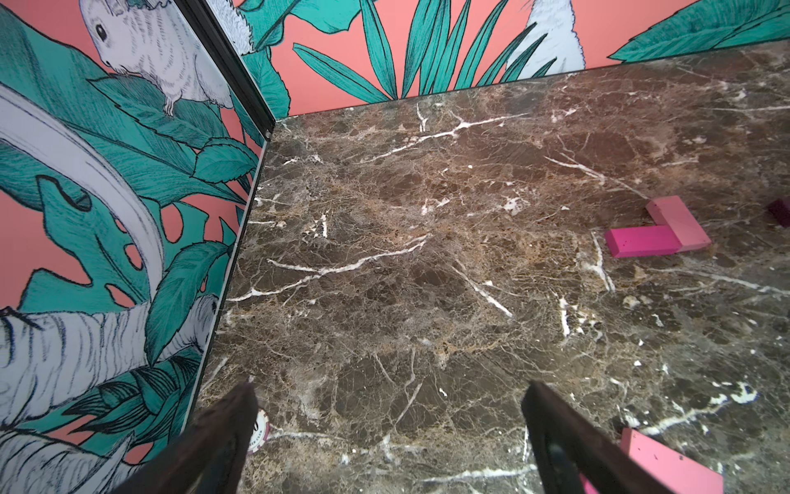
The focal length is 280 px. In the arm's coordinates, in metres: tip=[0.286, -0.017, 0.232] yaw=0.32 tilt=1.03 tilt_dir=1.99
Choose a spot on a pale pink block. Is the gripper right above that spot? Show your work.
Pale pink block: at (668, 210)
Where the gripper would land: (422, 413)
Error right in the image ≈ 0.299 m
Error up in the image ≈ 0.190 m
Image right, in the arm's axes = (cos(yaw), sin(yaw)) = (cos(0.32), sin(0.32)) = (0.949, 0.315)
Image up, in the arm's axes = (-sin(yaw), cos(yaw)) = (-0.315, 0.949)
Move = error right × image right + error up × image up = 0.299 × (0.949, 0.315) + 0.190 × (-0.315, 0.949) = (0.224, 0.274) m
New position = tip + move = (0.286, -0.017) + (0.224, 0.274) = (0.510, 0.257) m
Length of the move = √(0.224² + 0.274²) = 0.354 m
Lined up (within 0.02 m)? 0.354 ≥ 0.02, so no
